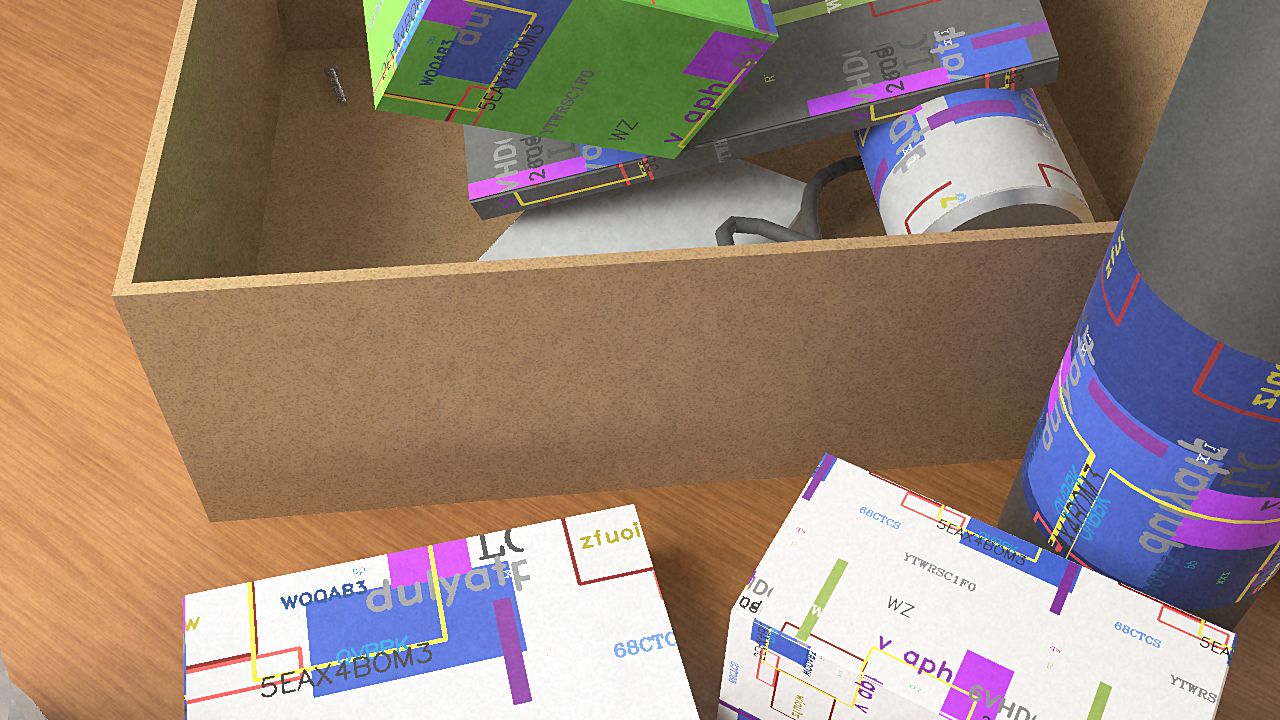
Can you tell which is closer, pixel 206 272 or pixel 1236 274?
pixel 1236 274

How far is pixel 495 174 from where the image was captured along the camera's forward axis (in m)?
0.510

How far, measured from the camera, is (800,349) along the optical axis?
0.424 meters

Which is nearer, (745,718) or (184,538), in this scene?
(745,718)

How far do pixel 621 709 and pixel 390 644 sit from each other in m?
0.078

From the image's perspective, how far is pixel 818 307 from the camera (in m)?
0.409

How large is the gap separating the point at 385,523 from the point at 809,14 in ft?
0.862

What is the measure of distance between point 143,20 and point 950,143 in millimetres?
451

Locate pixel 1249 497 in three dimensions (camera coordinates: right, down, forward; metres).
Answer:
(0.172, 0.039, 0.351)

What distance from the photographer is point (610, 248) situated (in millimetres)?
520

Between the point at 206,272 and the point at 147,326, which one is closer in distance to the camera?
the point at 147,326

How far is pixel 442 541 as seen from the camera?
0.458 meters

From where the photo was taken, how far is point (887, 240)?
0.393 meters

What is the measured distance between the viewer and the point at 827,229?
1.865 feet

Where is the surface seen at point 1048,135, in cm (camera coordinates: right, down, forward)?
(15.7, -8.6, 47.9)

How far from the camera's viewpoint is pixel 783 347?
422 mm

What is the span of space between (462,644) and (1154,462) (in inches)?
8.59
